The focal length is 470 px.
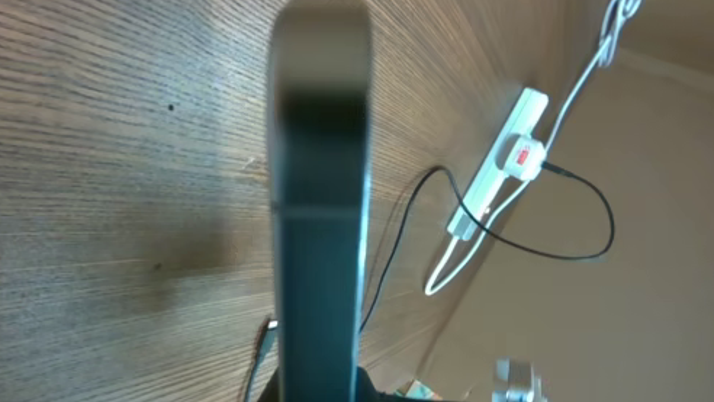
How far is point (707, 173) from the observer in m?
0.871

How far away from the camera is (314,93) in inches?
1.73

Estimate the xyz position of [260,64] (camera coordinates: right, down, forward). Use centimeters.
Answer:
(-4.4, -6.2, 21.5)

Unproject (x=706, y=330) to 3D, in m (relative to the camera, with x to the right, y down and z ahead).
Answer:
(0.608, 0.227, 0.851)

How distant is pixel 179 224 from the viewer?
218mm

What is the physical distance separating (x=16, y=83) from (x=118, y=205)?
0.062 m

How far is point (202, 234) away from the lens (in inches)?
9.28

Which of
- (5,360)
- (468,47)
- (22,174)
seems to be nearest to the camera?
(22,174)

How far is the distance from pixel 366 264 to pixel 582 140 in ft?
2.274

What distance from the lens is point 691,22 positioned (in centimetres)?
75.8

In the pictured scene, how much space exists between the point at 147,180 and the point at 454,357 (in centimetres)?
95.3

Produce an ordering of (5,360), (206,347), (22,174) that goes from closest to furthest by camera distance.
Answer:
1. (22,174)
2. (5,360)
3. (206,347)

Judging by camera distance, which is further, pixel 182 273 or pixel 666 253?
pixel 666 253

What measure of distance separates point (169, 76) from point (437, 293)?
2.178 feet

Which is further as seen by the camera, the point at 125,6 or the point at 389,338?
the point at 389,338

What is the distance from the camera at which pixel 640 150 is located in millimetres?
918

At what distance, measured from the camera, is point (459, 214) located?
624 millimetres

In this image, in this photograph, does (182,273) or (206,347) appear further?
(206,347)

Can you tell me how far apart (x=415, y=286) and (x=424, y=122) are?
30.2 centimetres

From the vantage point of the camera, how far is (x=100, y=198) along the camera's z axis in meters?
0.176

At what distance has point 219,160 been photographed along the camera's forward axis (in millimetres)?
221

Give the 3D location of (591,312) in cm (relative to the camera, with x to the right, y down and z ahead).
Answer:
(44.9, 21.6, 92.6)

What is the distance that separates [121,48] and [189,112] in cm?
4.1
